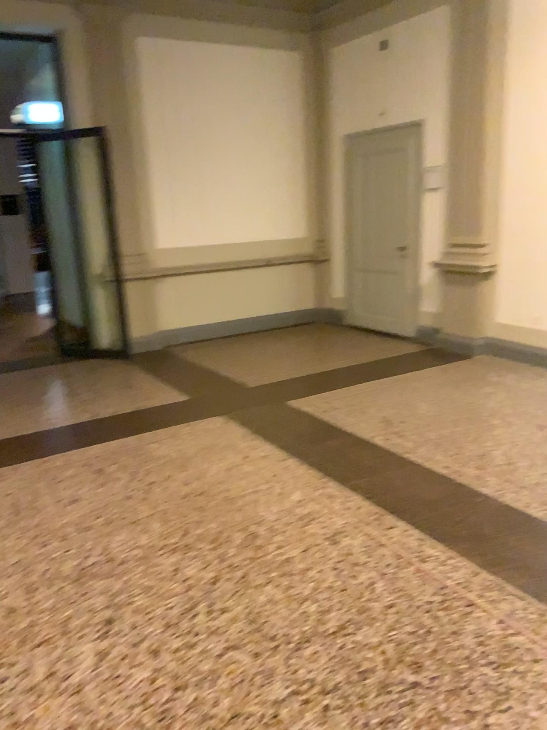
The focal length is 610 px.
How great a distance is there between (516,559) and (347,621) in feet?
2.69

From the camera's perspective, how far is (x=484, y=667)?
1964 millimetres

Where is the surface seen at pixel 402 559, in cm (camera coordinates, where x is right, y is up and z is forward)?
(55, -85, 257)

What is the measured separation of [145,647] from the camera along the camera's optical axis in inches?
83.5

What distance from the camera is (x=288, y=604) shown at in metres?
2.31

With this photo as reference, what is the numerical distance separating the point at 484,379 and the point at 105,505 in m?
3.22

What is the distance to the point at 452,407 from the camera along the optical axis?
4387 millimetres

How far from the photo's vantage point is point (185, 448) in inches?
152

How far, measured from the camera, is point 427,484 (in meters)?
3.22

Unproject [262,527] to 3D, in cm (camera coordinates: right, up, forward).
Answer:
(-5, -80, 287)

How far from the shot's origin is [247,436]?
3988 mm

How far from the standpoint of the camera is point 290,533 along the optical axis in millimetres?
2807

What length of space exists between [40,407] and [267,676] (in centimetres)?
332

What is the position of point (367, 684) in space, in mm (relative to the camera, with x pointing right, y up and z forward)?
(301, -1033, 1916)

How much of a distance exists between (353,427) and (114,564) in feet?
6.40

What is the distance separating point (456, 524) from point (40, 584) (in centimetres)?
184

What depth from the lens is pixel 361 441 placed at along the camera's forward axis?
3.84 m

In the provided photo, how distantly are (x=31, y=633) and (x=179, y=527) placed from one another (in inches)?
32.8
